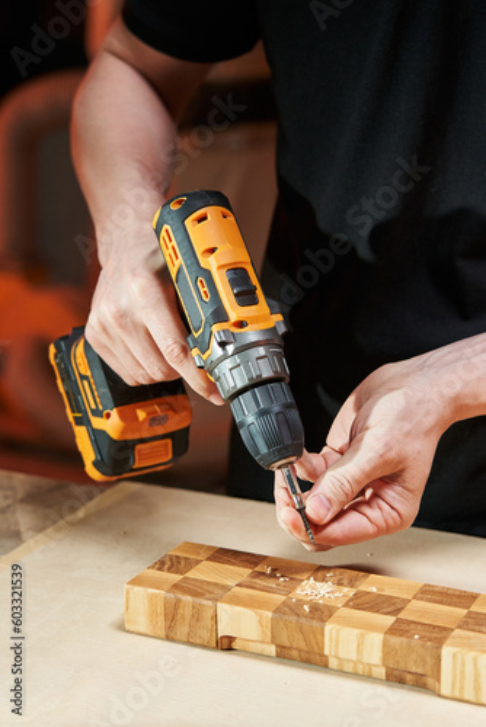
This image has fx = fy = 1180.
- How far does the camera sit from the drill chuck?
- 657mm
- Could you tell me the width of the drill chuck?
- 46mm
- the drill bit at pixel (x=297, y=496) how wide
- 6mm
